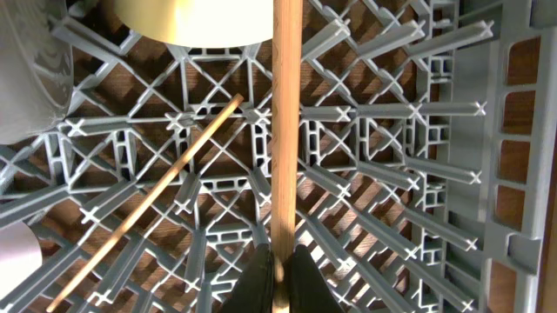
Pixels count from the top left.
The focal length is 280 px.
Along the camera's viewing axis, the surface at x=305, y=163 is 26.5 centimeters out.
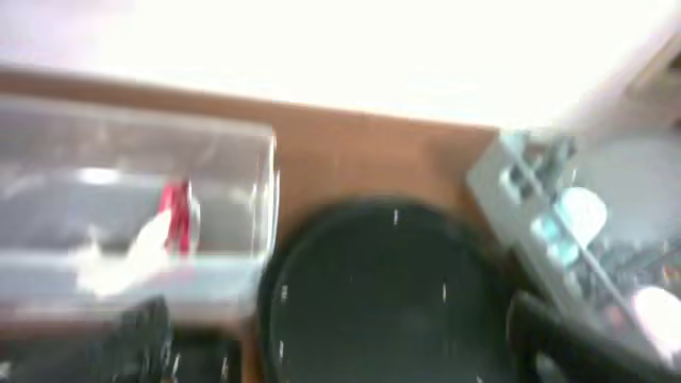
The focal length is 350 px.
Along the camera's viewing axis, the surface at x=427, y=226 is 50.7 centimeters out.
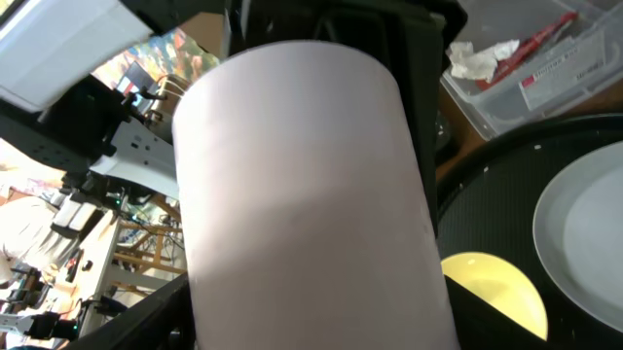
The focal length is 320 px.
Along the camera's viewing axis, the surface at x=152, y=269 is 209.1 centimeters out.
